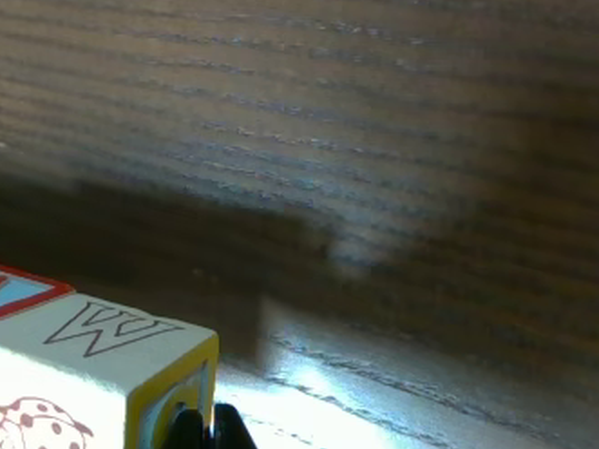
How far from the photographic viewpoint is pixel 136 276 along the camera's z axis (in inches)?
5.02

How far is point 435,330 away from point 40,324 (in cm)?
7.1

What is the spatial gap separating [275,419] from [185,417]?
0.140ft

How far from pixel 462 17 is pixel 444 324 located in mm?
54

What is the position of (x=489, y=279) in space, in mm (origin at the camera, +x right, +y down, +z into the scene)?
(33, 10, 110)

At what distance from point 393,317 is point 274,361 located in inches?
1.02

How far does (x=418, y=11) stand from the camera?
4.25 inches

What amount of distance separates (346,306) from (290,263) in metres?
0.014

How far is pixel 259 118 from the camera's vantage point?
0.117m

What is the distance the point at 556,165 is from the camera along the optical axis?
0.106 metres

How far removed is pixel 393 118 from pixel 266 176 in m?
0.026

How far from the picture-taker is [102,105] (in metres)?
0.125

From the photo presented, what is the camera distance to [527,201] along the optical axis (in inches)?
4.23

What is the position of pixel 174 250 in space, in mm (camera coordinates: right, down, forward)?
(-27, 6, 125)

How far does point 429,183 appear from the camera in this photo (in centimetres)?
11.1

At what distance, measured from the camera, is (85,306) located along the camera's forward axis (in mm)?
101

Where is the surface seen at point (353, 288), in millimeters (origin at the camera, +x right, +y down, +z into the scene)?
(10, 12, 116)

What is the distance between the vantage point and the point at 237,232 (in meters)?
0.121
